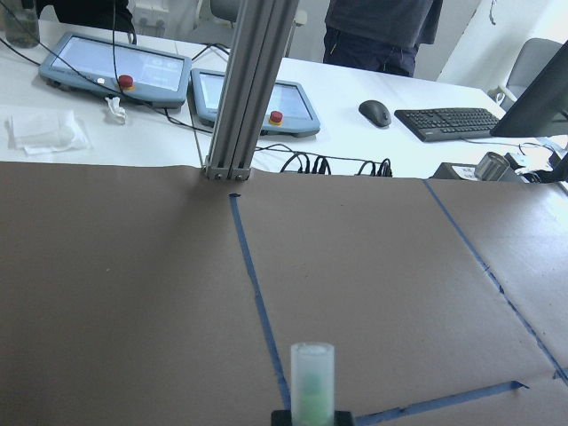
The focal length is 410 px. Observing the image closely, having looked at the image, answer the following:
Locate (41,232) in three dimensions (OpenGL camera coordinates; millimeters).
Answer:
(-285, -21, -483)

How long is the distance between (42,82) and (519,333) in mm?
986

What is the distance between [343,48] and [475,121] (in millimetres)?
528

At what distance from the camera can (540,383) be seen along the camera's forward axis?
0.53 metres

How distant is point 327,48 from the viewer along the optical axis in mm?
1543

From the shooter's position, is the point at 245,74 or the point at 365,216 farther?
the point at 365,216

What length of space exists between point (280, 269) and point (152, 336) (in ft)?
0.60

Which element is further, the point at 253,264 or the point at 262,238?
the point at 262,238

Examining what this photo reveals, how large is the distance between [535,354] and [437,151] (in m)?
0.69

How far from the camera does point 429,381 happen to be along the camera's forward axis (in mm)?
489

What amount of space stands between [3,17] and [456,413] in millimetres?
1108

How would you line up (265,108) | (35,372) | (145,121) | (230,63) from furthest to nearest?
1. (145,121)
2. (265,108)
3. (230,63)
4. (35,372)

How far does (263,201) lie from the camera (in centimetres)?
63.4

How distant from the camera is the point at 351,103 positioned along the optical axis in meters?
1.21

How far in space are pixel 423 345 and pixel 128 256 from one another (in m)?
0.38

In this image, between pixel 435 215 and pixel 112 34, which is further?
pixel 112 34

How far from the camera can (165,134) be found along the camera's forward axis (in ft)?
2.79

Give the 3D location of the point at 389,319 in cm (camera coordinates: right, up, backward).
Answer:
(13.7, -13.7, -53.9)

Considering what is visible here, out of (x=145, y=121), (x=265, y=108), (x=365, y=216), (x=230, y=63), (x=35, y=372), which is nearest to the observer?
(x=35, y=372)

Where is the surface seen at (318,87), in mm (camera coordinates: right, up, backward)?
(100, 378, -1220)

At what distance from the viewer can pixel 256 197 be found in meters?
0.64

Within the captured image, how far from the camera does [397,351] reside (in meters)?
0.51

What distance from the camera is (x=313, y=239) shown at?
1.992ft
